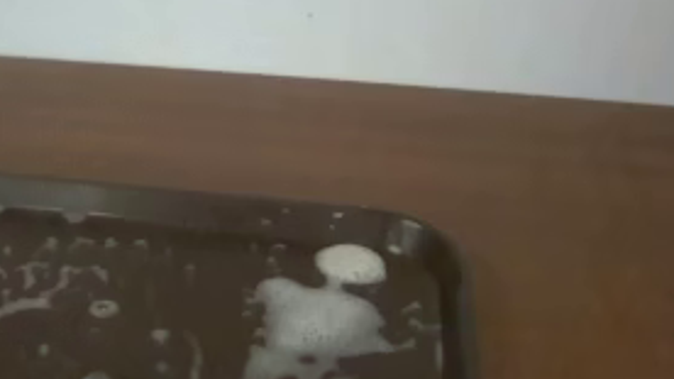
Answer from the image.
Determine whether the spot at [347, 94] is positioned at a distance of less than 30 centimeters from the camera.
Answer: no
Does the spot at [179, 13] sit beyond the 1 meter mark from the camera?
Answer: no
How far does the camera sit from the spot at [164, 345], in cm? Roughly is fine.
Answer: I'd say 35 centimeters.
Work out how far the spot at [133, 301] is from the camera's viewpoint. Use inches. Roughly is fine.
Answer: Looks like 15 inches.
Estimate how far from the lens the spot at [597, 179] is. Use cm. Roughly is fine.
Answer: Around 51 centimeters.
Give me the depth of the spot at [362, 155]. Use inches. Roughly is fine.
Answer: The depth is 21 inches.
